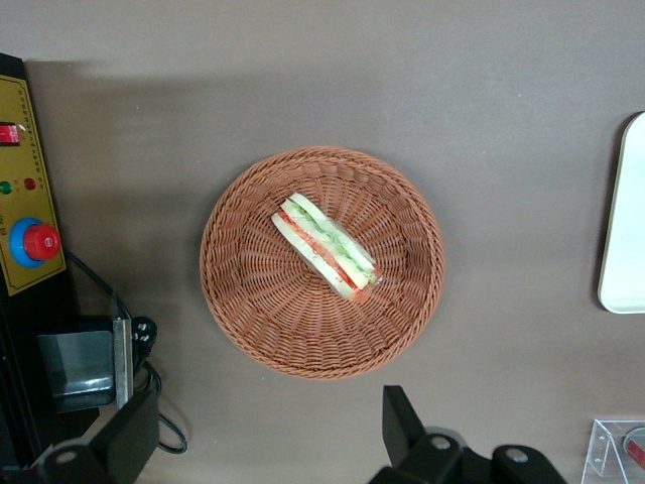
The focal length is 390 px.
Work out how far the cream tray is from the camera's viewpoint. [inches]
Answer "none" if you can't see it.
Somewhere near 19.6 inches.
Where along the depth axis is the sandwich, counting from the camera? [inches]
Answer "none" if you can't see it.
Its depth is about 16.5 inches.
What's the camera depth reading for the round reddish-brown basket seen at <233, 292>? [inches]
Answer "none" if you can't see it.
Maybe 19.8 inches.
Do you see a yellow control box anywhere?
Yes.
